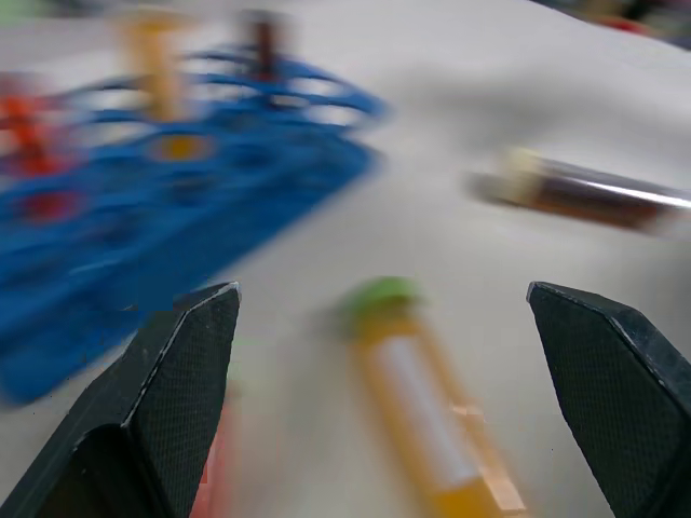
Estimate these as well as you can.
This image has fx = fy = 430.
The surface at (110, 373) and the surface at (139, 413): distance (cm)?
0.9 centimetres
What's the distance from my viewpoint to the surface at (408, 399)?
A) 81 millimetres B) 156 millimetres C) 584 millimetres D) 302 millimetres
B) 156 millimetres
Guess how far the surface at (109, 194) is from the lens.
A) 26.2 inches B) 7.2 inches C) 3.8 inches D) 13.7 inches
B) 7.2 inches
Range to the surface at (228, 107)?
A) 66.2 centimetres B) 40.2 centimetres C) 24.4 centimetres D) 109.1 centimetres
C) 24.4 centimetres
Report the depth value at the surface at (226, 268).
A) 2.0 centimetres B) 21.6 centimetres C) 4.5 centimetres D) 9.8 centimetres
B) 21.6 centimetres
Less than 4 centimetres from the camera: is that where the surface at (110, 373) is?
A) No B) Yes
A) No
